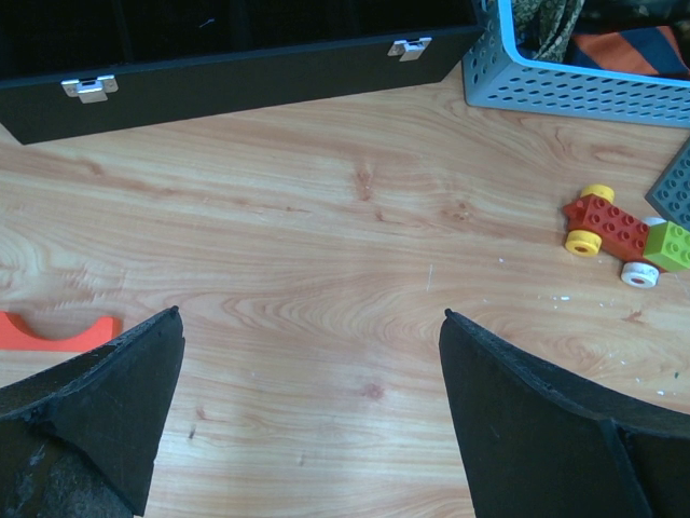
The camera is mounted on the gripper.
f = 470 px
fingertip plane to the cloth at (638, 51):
28 cm
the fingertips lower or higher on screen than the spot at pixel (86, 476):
Higher
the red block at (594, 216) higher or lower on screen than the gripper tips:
Higher
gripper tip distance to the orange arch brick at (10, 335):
24 cm
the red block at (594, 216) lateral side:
Right
